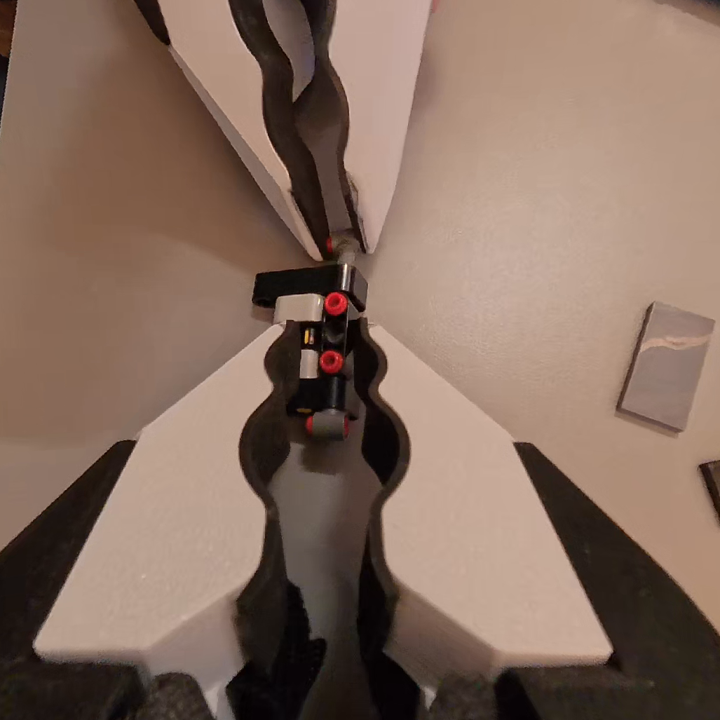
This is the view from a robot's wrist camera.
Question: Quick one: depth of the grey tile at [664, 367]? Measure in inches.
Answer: 6.0 inches.

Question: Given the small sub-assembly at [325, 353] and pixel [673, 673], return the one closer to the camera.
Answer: Pixel [673, 673].

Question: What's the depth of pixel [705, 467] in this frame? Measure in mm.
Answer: 145 millimeters.

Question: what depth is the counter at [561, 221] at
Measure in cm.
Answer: 17.0 centimeters.

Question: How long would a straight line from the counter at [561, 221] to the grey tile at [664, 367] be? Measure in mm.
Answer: 50 millimeters.

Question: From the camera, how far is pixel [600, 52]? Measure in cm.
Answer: 18.9 centimeters.

